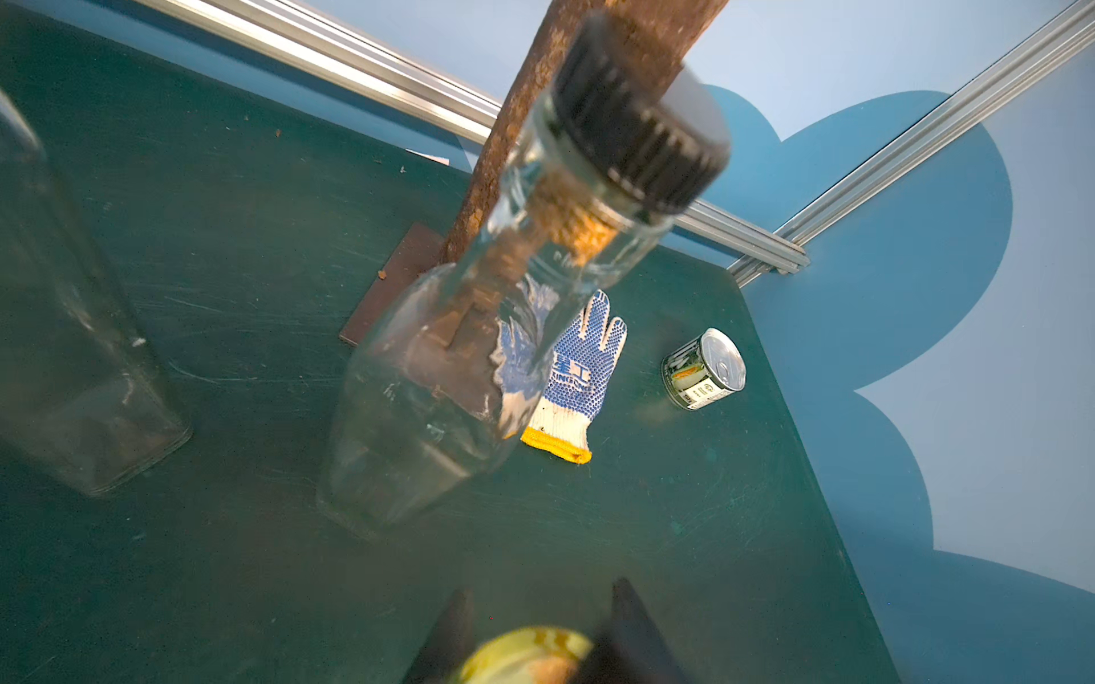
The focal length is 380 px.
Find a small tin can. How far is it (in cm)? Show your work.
Location: (705, 366)
Endpoints: (665, 385), (739, 353)
Span in the image = sqrt((739 - 665)**2 + (385 - 353)**2) = 81 px
Physical span ~ 9.1 cm
Depth = focal length * physical span / span in the image = 380 * 9.1 / 81 = 42.7 cm
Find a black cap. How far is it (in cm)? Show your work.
Location: (610, 101)
Endpoints: (566, 56), (714, 178)
Span in the image = sqrt((714 - 566)**2 + (178 - 56)**2) = 192 px
Physical span ~ 2.6 cm
Depth = focal length * physical span / span in the image = 380 * 2.6 / 192 = 5.1 cm
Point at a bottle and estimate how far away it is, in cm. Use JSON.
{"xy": [104, 443], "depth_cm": 20.0}
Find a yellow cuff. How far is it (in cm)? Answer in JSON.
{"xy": [538, 438], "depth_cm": 32.8}
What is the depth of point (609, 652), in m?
0.087
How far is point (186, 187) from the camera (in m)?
0.269
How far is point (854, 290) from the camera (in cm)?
55.8
